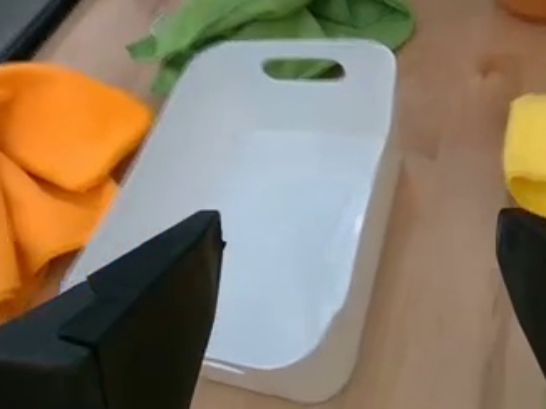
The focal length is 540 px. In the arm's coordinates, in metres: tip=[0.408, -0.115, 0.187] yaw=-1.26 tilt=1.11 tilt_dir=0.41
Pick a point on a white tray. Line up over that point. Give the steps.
White tray: pixel (267, 225)
Going straight down, the gripper lands: below the image
Gap right in the image ≈ -0.077 m
Gap up in the image ≈ 0.145 m
Image right, in the arm's axes = (cos(yaw), sin(yaw)) = (cos(-1.26), sin(-1.26)) = (0.306, -0.952)
Image up, in the arm's axes = (-sin(yaw), cos(yaw)) = (0.952, 0.306)
Move = gap right × image right + gap up × image up = -0.077 × (0.306, -0.952) + 0.145 × (0.952, 0.306) = (0.114, 0.118) m
Target = tip + move = (0.408, -0.115) + (0.114, 0.118) = (0.522, 0.003) m
Length of the move = √(0.114² + 0.118²) = 0.164 m
Lined up to begin with (within 0.02 m)? 0.164 ≥ 0.02, so no
